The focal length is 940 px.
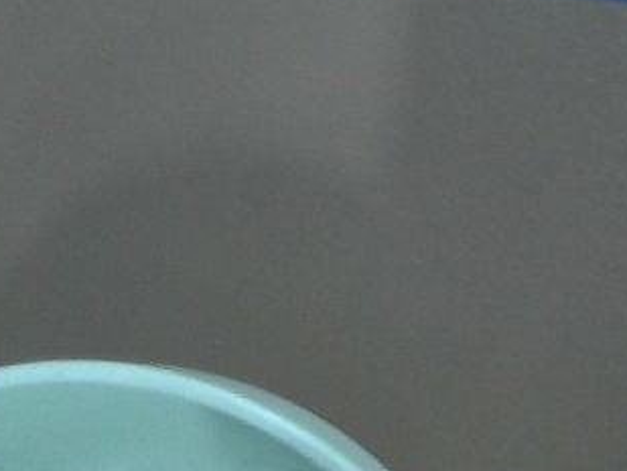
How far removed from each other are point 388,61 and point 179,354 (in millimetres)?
84

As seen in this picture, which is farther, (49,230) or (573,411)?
(49,230)

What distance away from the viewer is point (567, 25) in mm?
201

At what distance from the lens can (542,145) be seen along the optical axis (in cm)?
20.3

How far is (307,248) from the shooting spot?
21.8 cm

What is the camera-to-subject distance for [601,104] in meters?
0.20

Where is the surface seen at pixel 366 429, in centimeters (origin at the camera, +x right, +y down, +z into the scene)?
(1.2, 4.5, 21.5)

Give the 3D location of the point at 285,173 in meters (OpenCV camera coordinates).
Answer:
(-0.006, -0.014, 0.218)

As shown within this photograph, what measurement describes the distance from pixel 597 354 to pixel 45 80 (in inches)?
5.68

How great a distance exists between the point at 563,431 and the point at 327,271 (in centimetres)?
6.4

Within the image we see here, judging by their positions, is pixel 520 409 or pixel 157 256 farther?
pixel 157 256

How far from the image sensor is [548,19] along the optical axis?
7.94 inches

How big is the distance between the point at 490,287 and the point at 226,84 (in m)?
0.08

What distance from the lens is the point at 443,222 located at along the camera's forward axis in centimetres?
20.9

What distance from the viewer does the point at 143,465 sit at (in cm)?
19.2

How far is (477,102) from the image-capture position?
206mm

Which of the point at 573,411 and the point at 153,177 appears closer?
the point at 573,411

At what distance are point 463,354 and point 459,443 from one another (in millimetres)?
20

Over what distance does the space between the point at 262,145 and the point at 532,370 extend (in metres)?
0.08

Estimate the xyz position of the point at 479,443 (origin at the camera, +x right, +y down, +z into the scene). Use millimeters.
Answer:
(38, 47, 208)

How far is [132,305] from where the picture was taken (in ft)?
0.75
